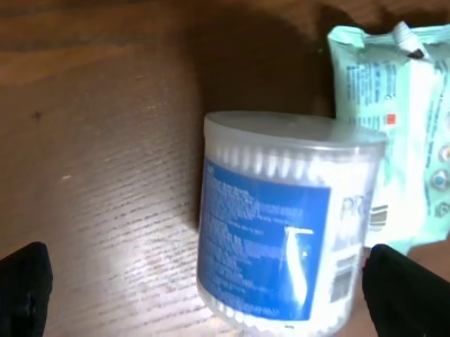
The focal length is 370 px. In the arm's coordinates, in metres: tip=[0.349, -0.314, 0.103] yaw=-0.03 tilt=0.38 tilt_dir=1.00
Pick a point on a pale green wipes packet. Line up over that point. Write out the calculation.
Pale green wipes packet: pixel (403, 68)
Going straight down, the gripper lands at: (168, 170)
Offset right in the picture ~ 0.112 m
Offset up in the picture ~ 0.055 m
Picture right, in the arm's axes = (cos(yaw), sin(yaw)) = (cos(-0.03), sin(-0.03)) = (1.000, -0.030)
Picture up, in the arm's axes = (-sin(yaw), cos(yaw)) = (0.030, 1.000)
Move = offset right * picture right + offset up * picture up = 0.112 * (1.000, -0.030) + 0.055 * (0.030, 1.000) = (0.114, 0.052) m
New position = tip + move = (0.349, -0.314) + (0.114, 0.052) = (0.463, -0.262) m
Length of the move = sqrt(0.114**2 + 0.052**2) = 0.125 m
Lined up already (within 0.02 m)? 0.125 >= 0.02, so no
